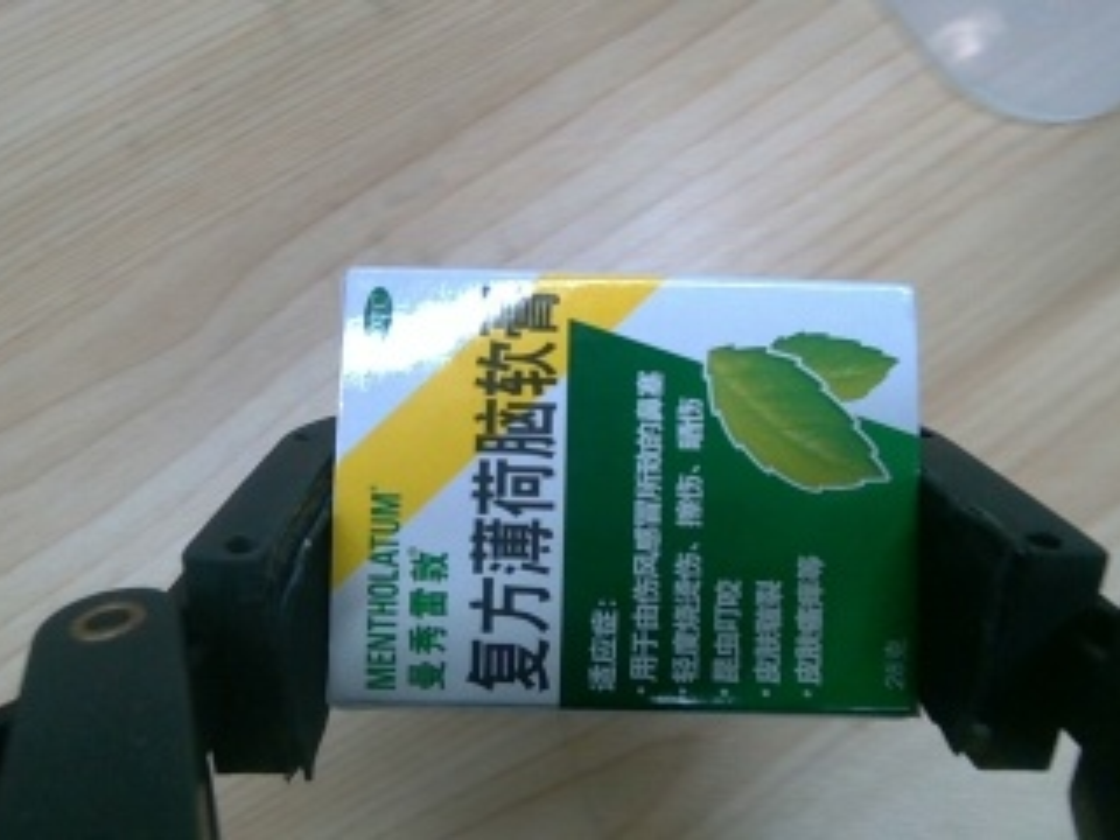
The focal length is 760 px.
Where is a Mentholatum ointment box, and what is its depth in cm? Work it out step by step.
Position in the image: (624, 467)
Edges: (337, 484), (915, 498)
Apparent size = sqrt((915 - 337)^2 + (498 - 484)^2) = 578 px
True size: about 6.2 cm
Distance = focal length * true size / apparent size = 760 * 6.2 / 578 = 8.2 cm
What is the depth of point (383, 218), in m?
0.158
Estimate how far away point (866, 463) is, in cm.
8.1
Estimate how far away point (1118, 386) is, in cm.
15.1
